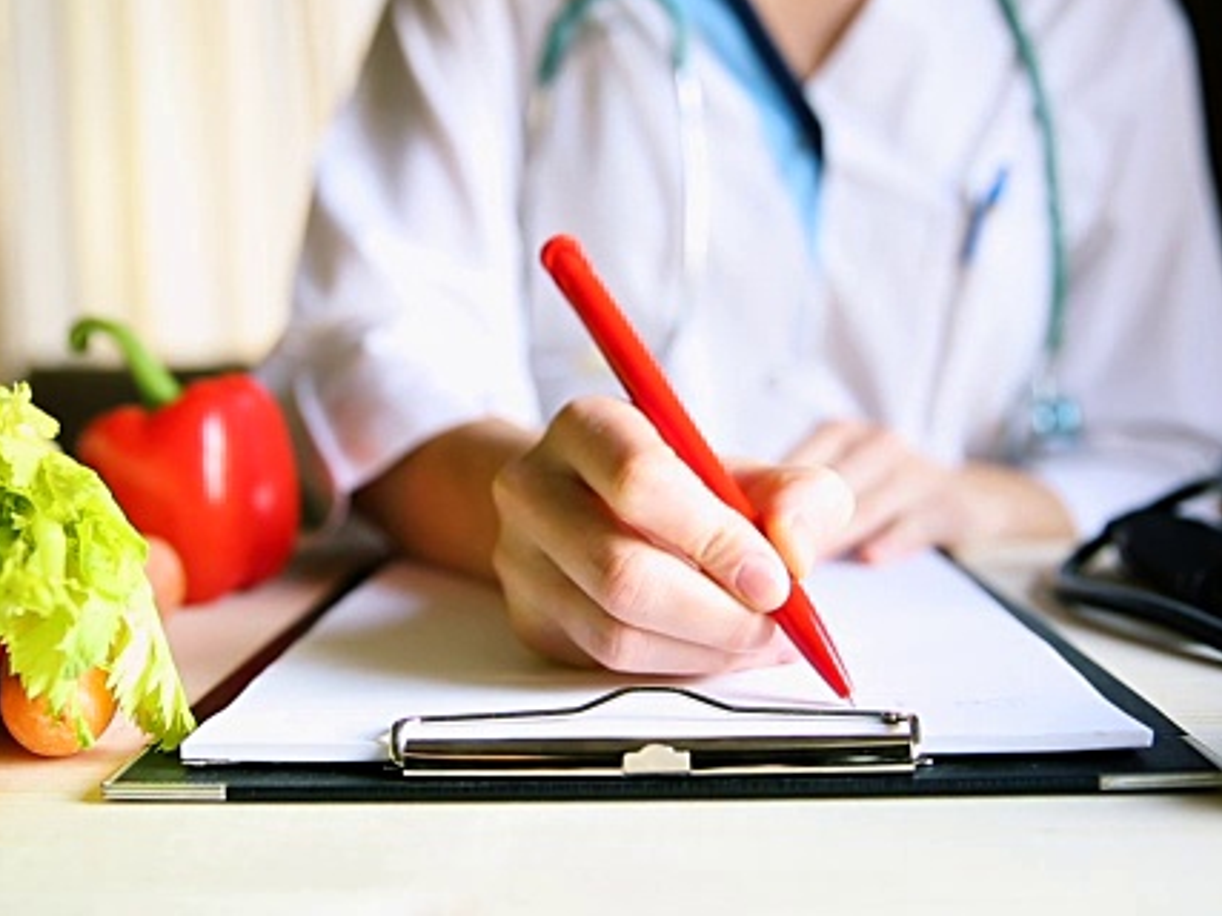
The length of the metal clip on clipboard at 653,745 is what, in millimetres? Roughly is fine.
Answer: 110
